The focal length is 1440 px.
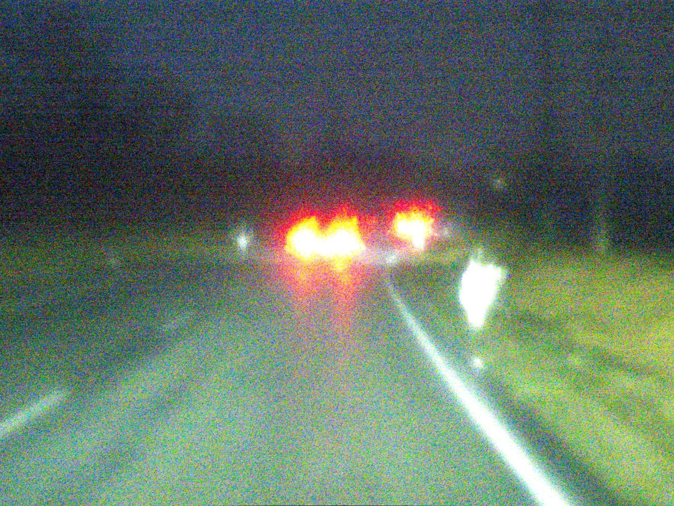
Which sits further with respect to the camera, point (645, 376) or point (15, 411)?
point (645, 376)

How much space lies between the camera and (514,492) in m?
8.53

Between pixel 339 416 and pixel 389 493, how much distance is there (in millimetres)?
3108

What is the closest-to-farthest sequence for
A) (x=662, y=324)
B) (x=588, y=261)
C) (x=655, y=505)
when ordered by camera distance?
(x=655, y=505) → (x=662, y=324) → (x=588, y=261)

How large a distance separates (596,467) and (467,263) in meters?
12.5

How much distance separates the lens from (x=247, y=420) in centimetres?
1146

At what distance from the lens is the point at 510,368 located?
15.6 metres

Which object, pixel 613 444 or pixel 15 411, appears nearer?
pixel 613 444

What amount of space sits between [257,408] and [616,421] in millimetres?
2964

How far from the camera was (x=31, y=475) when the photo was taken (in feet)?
29.1

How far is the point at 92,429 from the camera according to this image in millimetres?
10654

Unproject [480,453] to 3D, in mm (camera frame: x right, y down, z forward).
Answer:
(993, 1379, 9988)

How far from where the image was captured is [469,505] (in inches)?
323

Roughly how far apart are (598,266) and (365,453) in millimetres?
21977

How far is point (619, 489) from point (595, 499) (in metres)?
0.38

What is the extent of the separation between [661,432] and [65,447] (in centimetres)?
443

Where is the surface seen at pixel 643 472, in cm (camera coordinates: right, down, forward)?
(187, 133, 885)

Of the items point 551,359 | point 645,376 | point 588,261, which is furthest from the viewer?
point 588,261

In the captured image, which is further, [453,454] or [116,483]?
[453,454]

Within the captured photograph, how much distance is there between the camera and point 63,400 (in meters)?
12.7

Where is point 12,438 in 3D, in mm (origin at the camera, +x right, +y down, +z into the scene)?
(-2322, 1315, 10312)

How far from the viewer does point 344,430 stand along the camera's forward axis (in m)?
11.2

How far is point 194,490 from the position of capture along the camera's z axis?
8.45 meters
